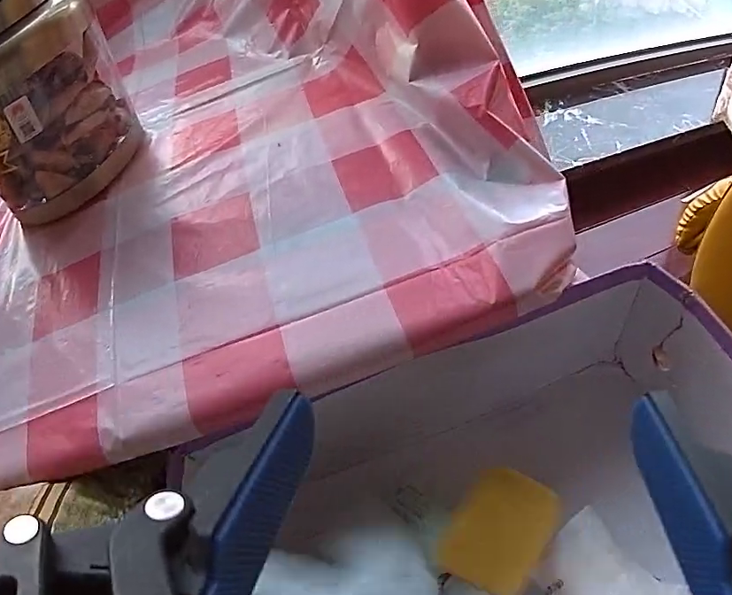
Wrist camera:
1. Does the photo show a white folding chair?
Nope
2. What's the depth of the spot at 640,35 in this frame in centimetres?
Roughly 116.5 cm
